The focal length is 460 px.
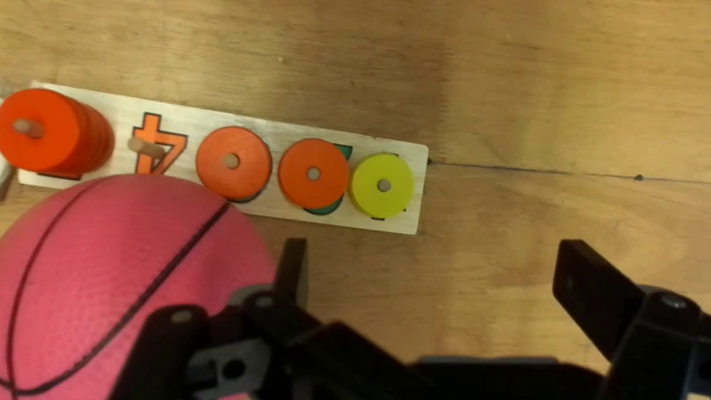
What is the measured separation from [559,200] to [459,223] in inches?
2.69

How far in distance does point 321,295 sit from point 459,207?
100 mm

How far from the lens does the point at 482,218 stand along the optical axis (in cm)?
29.1

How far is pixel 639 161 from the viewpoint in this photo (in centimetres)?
30.8

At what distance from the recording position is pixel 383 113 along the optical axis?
27.7 centimetres

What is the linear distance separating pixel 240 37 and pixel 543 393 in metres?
0.24

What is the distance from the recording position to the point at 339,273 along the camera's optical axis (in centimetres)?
27.6

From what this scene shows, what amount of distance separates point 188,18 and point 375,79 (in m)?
0.11

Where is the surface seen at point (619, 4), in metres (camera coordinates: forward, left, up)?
(0.301, -0.170, 0.126)

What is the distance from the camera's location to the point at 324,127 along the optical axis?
0.891 feet

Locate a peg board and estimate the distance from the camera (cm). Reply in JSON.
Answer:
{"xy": [318, 180], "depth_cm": 23.9}

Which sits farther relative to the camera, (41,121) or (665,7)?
(665,7)

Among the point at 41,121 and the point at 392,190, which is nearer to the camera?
the point at 41,121

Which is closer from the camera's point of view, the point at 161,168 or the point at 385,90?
the point at 161,168

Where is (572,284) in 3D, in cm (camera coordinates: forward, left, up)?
(15.2, -7.0, -2.7)

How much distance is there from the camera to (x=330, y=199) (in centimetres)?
24.1

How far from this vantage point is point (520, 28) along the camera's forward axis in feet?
0.95

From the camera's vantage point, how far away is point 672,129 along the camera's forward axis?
31.1cm
